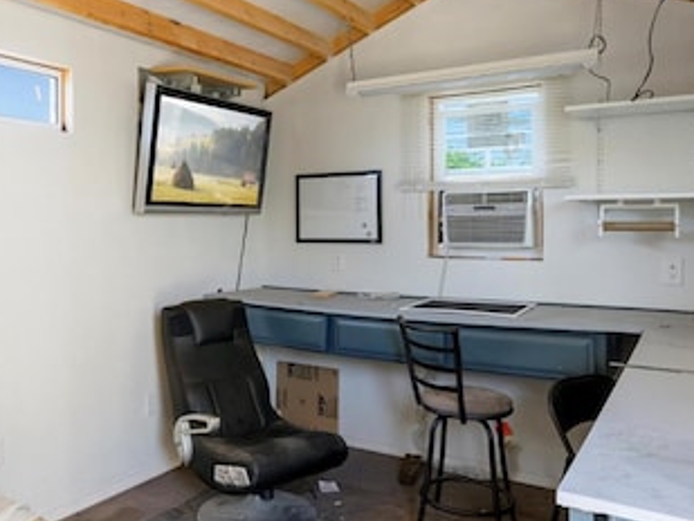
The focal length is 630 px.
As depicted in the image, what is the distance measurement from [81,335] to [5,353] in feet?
1.38

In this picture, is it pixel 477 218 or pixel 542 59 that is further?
pixel 477 218

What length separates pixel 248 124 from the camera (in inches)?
149

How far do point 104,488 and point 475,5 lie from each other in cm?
328

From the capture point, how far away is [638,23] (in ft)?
10.8

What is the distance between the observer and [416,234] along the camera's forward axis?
388cm

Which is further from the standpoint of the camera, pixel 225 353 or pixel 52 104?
pixel 225 353

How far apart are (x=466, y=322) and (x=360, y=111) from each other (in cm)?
159

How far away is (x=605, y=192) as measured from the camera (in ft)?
11.1

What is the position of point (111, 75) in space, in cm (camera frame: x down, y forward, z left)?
(-95, 307, 122)

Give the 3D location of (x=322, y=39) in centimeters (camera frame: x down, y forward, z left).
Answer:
(-138, 390, 17)

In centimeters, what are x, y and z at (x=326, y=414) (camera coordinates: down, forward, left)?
(96, 406, 16)

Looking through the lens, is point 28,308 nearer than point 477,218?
Yes

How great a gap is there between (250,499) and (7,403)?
1.26 m

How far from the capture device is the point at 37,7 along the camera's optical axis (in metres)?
2.65

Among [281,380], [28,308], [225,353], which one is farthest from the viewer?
[281,380]

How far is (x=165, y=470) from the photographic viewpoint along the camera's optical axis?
3.51 m

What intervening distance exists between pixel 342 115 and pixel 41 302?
2190 mm

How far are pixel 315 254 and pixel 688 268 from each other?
203cm

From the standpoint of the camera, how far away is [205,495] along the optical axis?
3.26 metres

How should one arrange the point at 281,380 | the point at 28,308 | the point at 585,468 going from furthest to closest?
the point at 281,380, the point at 28,308, the point at 585,468

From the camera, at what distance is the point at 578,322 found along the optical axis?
3045 millimetres

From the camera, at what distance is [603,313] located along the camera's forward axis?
3324mm
